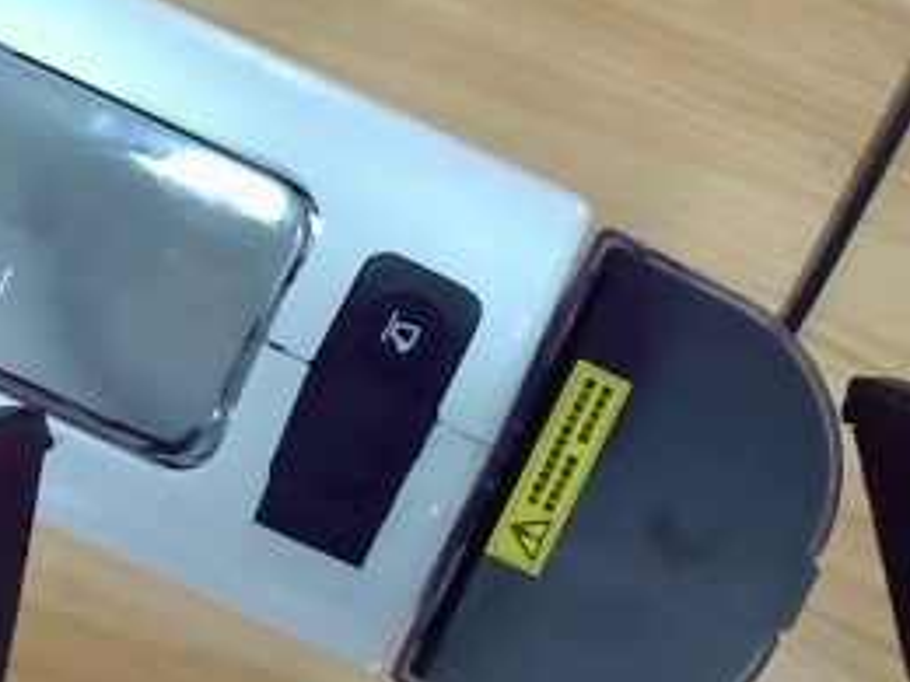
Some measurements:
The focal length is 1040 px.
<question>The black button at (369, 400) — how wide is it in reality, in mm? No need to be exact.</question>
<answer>approx. 21 millimeters</answer>
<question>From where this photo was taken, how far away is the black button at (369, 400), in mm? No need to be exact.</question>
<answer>approx. 162 millimeters</answer>
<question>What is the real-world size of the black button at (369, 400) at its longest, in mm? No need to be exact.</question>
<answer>approx. 47 millimeters</answer>
